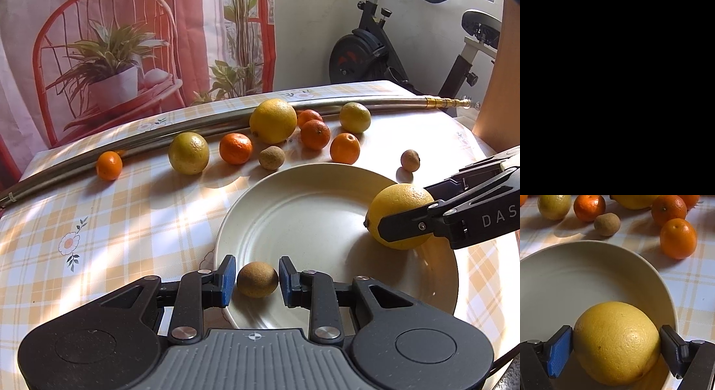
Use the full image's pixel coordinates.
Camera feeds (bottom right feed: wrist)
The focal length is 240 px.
estimated width of the large yellow citrus at (616, 342): 4.5 cm
viewer distance to the large yellow citrus at (616, 342): 11.8 cm
